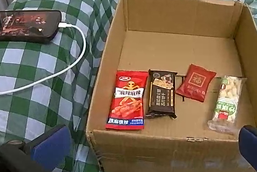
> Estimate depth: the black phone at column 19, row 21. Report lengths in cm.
40.8
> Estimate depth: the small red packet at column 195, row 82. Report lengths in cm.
49.4
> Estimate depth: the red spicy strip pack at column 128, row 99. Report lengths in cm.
46.1
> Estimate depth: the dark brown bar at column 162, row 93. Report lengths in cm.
46.5
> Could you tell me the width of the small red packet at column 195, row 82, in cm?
5.0
